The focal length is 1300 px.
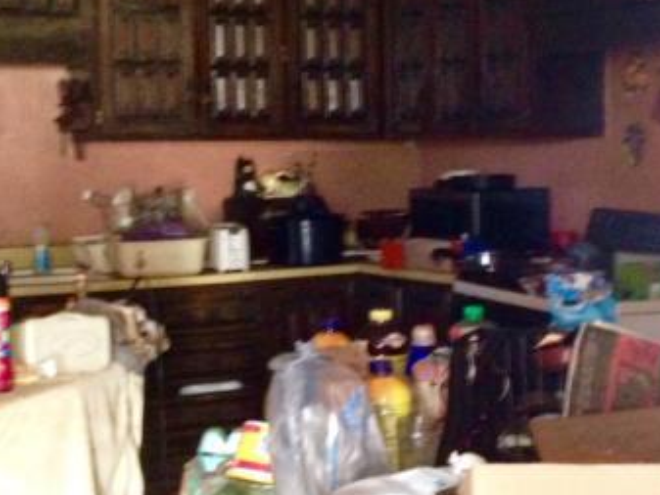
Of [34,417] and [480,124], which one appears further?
[480,124]

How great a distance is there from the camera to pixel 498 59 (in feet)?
16.3

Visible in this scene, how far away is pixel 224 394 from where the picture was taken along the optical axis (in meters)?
5.10

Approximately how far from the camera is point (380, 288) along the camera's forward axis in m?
5.27

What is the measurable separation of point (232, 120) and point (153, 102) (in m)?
0.34

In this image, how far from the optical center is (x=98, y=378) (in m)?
2.83

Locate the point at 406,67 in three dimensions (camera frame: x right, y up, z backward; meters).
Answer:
(0.33, 0.78, -5.62)

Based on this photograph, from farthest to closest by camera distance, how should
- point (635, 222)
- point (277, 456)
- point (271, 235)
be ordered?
point (271, 235) → point (635, 222) → point (277, 456)

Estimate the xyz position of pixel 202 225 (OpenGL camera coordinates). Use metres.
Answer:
(-0.52, 0.09, -5.38)

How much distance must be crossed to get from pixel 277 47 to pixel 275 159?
537 millimetres

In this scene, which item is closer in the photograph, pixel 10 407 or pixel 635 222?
pixel 10 407

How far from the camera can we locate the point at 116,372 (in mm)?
2898

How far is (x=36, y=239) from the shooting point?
5.32 meters

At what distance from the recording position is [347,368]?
230 cm

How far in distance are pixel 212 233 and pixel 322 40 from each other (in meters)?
1.03

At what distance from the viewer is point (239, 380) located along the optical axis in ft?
16.9

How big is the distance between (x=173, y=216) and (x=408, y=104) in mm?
1116

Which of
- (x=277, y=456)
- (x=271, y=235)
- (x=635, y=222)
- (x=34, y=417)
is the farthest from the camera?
(x=271, y=235)

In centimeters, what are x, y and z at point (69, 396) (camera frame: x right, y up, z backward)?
(-54, -31, -272)

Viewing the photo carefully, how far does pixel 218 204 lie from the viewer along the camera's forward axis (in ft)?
18.7

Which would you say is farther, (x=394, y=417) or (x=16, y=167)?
(x=16, y=167)

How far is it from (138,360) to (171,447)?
79.2 inches

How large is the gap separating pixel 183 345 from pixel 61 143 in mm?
1031
